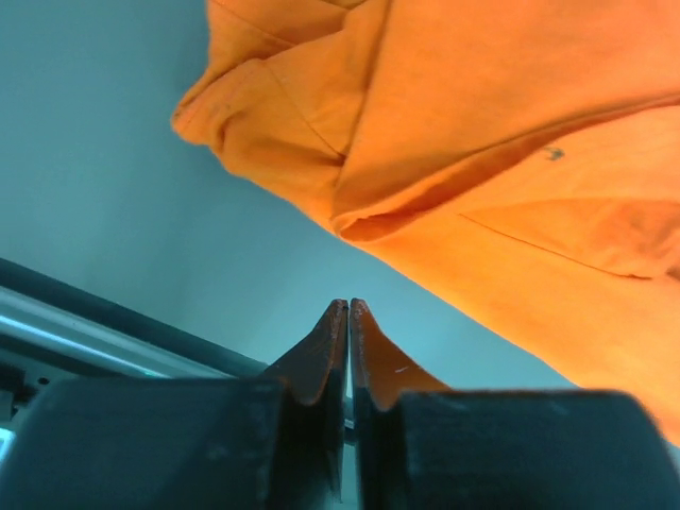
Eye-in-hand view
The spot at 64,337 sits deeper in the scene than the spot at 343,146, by 6.2 cm.
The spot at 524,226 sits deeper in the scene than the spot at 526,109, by 3.3 cm.
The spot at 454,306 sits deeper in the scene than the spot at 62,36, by 6.6 cm.
